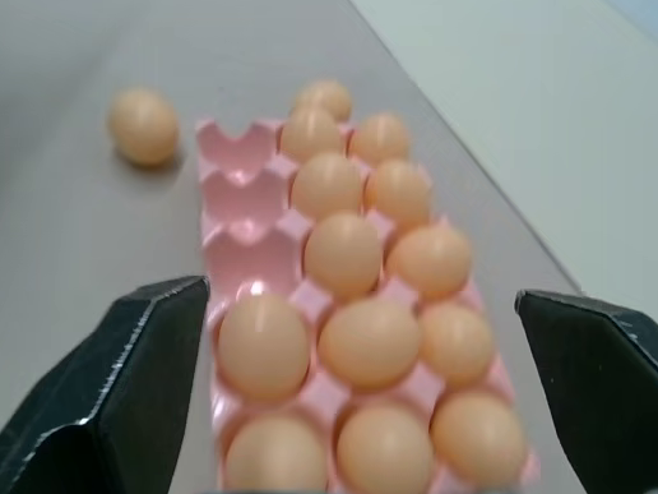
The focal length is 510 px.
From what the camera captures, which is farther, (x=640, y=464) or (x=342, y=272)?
(x=342, y=272)

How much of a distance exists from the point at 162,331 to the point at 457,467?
6.65 inches

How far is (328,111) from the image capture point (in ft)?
1.076

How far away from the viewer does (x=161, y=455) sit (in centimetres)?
7.2

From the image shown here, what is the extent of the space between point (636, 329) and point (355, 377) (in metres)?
0.153

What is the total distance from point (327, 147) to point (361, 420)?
17.0cm

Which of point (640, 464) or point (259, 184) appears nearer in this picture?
point (640, 464)

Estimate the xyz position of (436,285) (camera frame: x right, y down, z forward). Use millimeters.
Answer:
(55, 19, 255)

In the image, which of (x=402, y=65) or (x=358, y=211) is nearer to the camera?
(x=358, y=211)

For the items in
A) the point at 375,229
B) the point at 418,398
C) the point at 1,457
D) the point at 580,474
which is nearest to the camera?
the point at 1,457

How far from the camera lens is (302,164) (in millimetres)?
303

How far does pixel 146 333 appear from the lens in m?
0.069

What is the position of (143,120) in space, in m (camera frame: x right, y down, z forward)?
(-0.108, -0.073, 0.295)

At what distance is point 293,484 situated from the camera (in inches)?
6.97

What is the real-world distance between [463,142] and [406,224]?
5.80 inches

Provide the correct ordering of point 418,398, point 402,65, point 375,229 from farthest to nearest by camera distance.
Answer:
point 402,65 > point 375,229 > point 418,398

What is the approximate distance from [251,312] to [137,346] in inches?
5.82

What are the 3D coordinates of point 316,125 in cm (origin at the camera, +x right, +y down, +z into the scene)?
(-0.7, -7.5, 31.6)

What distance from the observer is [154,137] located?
0.297 metres

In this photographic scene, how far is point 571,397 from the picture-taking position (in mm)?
82

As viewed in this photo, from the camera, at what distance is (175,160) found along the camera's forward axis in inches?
12.75

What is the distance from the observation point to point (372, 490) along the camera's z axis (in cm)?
18.7
